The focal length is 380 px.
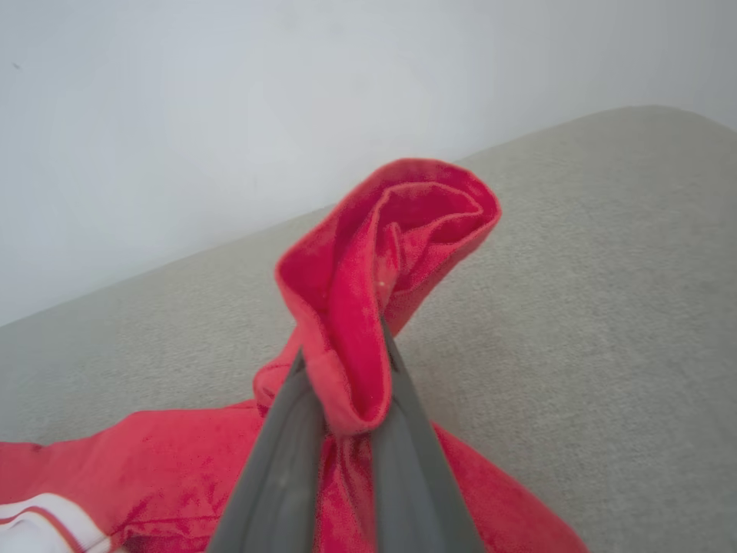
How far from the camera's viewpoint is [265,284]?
0.328 metres

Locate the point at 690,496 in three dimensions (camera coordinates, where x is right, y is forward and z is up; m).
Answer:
(0.128, 0.139, -0.087)

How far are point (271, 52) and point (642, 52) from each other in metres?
0.439

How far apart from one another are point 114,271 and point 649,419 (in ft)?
2.373

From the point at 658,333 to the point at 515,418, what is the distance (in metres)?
0.086

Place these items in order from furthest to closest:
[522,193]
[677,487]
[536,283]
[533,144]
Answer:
[533,144]
[522,193]
[536,283]
[677,487]

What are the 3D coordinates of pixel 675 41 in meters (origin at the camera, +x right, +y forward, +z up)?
(0.363, 0.451, 0.278)

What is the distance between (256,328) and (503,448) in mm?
193

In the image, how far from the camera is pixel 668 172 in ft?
0.912

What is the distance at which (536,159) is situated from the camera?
1.137 ft

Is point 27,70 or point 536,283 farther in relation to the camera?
point 27,70

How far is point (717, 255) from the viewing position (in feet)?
0.694

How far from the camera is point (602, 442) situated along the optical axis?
16.2 cm

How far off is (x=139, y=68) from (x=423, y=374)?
0.490 meters

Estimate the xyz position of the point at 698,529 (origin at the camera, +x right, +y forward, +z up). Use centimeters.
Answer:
(12.5, 13.1, -9.5)

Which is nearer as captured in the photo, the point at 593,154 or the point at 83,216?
the point at 593,154

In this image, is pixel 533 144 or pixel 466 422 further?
pixel 533 144

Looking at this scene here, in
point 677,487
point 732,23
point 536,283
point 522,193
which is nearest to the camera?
point 677,487

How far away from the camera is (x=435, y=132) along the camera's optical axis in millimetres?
511

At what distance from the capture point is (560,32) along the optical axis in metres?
0.447

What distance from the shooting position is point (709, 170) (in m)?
0.267

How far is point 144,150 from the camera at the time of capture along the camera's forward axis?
0.510 metres

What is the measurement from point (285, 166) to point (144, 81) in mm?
191
